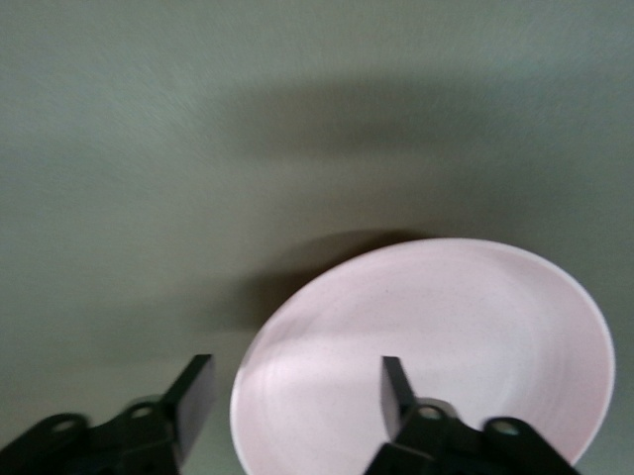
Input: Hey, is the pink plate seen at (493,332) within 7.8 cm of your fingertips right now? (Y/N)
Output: N.
